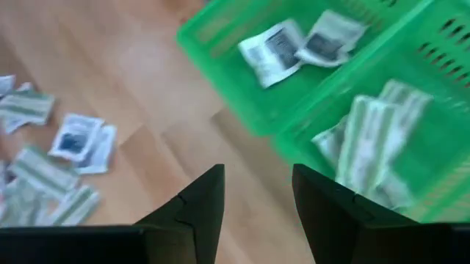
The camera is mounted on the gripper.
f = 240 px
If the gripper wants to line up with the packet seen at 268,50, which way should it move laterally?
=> right
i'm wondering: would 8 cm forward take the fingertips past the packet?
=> Nope.
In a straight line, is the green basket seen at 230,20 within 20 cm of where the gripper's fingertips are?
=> Yep.
